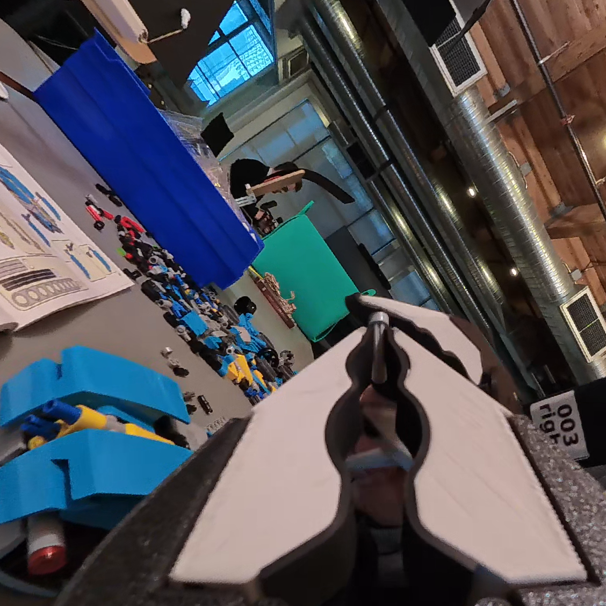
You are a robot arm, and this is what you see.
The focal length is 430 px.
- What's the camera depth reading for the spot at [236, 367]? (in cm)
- 50.0 cm.
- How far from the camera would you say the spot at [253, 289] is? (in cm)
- 122.4 cm.
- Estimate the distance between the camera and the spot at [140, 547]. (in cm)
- 6.8 cm.
